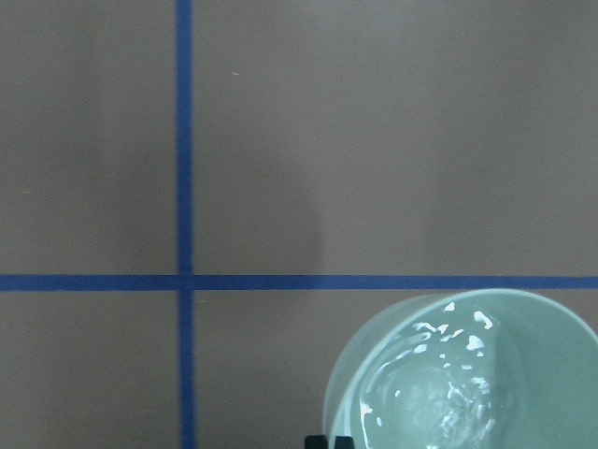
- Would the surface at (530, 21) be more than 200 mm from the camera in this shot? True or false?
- True.
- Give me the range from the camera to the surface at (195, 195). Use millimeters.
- 280 mm, roughly.
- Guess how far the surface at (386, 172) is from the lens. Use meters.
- The surface at (386, 172) sits about 0.310 m away.
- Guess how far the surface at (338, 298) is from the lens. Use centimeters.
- Roughly 30.6 cm.
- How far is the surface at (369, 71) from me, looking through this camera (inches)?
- 12.0 in.
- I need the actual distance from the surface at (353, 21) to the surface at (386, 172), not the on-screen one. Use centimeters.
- I get 10.7 cm.
